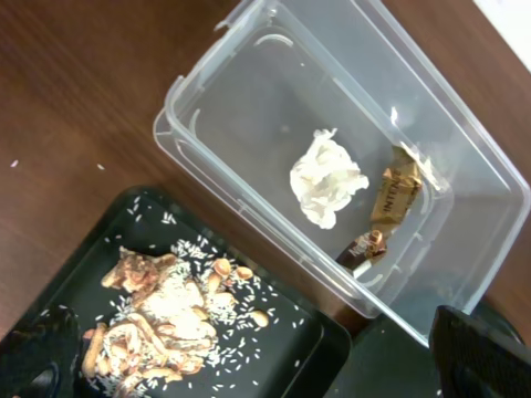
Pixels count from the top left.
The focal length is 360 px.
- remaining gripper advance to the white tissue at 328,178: 25.1 cm
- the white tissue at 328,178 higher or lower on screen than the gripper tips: Higher
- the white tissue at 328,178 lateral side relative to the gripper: Right
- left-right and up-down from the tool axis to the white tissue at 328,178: 6.7 cm right / 6.3 cm down
